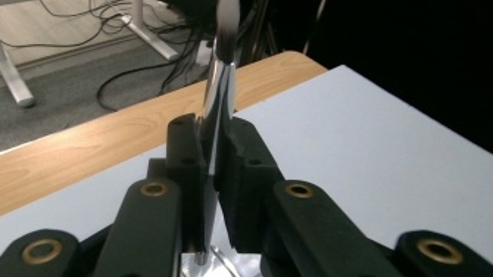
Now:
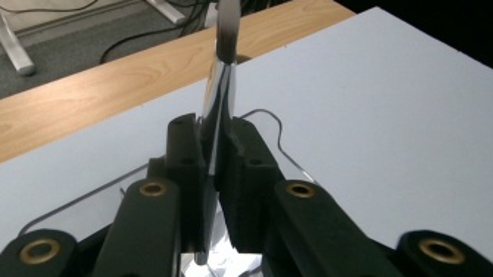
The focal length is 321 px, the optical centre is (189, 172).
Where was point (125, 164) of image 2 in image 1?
hidden
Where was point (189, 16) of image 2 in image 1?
[181, 53]
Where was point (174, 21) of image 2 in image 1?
[167, 57]
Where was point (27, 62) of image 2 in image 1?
[27, 95]
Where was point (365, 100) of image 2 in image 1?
[331, 150]
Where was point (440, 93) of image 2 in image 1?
[394, 143]
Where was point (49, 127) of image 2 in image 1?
[62, 172]
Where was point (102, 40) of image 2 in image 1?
[99, 74]
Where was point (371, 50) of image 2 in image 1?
[337, 105]
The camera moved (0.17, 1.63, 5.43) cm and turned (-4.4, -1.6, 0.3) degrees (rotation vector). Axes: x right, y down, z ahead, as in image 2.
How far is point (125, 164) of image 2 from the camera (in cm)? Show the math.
Match in image 1: hidden, so can't triangulate
Depth ≈ 26.3 cm
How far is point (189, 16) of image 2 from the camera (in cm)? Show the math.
Match in image 1: (181, 53)
Lens distortion: small
With the camera's turn undone = (181, 53) rotated by (4.4, 1.6, -0.3) degrees = (189, 24)
Shift in y = 24 - 16 = 8 px, too small to triangulate
Depth ≈ 157.2 cm
